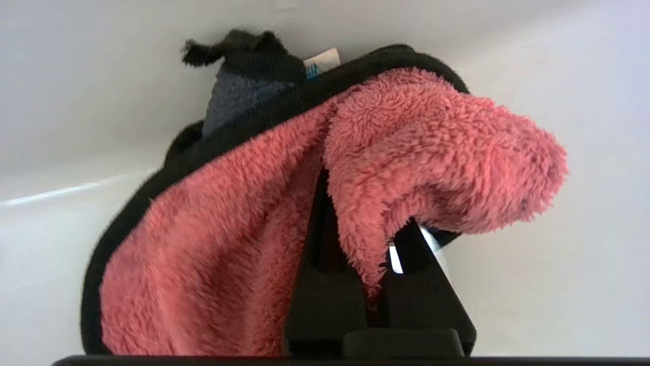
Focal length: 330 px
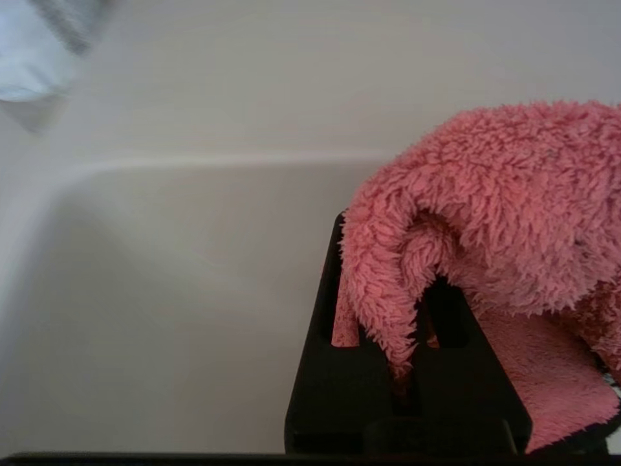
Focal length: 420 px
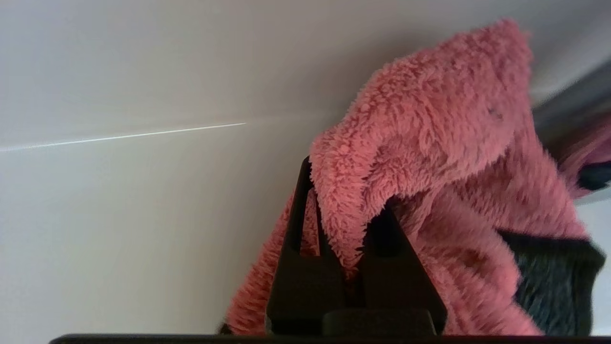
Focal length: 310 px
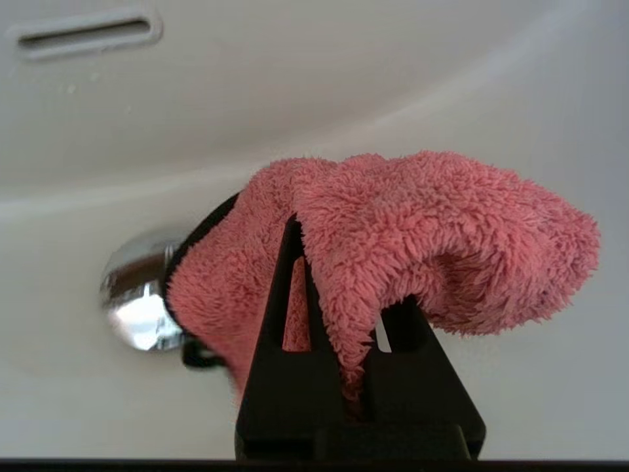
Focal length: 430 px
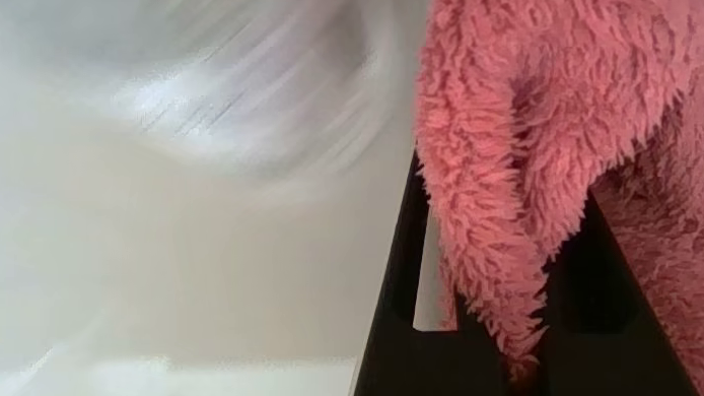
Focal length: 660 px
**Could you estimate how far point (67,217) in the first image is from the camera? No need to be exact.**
about 154 millimetres

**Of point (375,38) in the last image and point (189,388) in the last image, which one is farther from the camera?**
point (189,388) in the last image

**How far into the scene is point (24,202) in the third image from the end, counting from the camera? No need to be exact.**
about 168 millimetres

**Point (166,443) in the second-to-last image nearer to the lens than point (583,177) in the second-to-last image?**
yes

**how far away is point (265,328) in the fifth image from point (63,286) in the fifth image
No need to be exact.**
about 64 millimetres

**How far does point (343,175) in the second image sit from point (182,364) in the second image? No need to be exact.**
about 96 millimetres

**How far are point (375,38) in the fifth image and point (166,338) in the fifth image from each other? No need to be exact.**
about 106 millimetres

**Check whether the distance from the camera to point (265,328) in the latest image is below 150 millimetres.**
no

